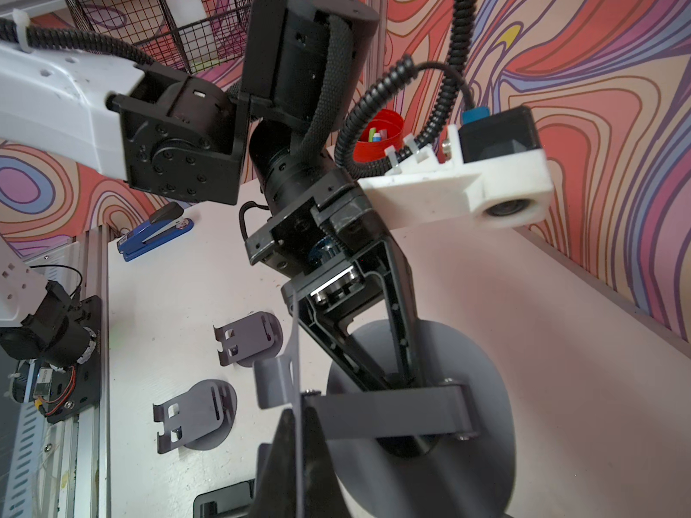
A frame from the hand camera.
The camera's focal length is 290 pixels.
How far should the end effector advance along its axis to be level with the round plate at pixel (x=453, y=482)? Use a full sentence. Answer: Looking down the gripper's axis, the fingertips are behind the round plate at pixel (x=453, y=482) by 0.6 cm.
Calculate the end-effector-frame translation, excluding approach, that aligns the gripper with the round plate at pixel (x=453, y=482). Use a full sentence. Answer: Before approaching the round plate at pixel (x=453, y=482), the arm must first move 6.1 cm to the right and 4.1 cm down.
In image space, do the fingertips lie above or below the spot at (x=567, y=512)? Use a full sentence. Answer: The fingertips appear above the spot at (x=567, y=512) in the camera image.
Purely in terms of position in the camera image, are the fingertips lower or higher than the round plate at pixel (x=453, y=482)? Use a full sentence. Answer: The fingertips are higher in the camera image.
